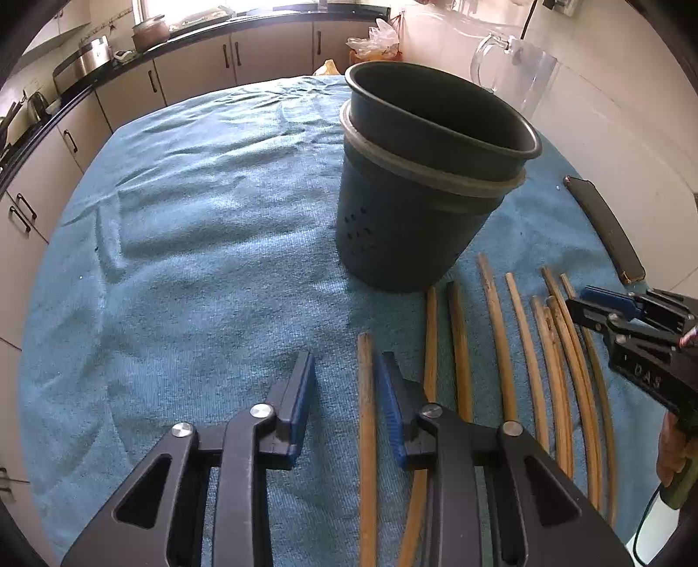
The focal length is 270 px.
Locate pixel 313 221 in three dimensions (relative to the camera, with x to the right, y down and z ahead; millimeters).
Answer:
(-22, -45, 170)

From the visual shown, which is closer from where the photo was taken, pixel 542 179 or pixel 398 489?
pixel 398 489

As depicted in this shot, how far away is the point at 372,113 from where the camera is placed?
0.229 feet

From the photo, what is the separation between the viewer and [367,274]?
0.142 metres

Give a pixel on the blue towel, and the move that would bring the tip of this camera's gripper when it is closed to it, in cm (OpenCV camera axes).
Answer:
(196, 261), offset (-9.5, -5.3, 1.9)

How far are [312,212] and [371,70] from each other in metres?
0.104

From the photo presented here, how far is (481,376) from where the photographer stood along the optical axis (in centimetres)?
13.0

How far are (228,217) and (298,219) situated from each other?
49mm

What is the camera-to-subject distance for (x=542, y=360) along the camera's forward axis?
13.6 centimetres

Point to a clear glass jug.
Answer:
(519,65)

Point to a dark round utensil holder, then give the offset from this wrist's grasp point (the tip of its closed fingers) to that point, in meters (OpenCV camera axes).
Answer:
[414,218], offset (0.026, -0.062, -0.034)

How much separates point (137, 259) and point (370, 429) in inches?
7.24

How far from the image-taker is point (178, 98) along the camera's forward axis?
0.838m

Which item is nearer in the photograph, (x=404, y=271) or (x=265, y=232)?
(x=404, y=271)

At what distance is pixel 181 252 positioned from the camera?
0.497 ft

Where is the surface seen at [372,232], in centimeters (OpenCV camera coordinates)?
(1.1, -2.5, 11.5)

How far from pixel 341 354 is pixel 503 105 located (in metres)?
0.149

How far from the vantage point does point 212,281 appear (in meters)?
0.144

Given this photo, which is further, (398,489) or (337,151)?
(337,151)

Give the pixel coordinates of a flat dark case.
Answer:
(606, 227)

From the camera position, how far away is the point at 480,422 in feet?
0.388
